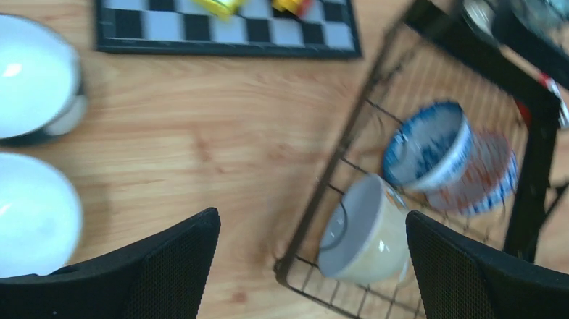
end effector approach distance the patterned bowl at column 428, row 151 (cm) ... 20.1
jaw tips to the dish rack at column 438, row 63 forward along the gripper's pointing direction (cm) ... 37.2
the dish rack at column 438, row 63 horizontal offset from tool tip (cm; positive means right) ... +19.2
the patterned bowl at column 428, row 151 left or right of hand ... right
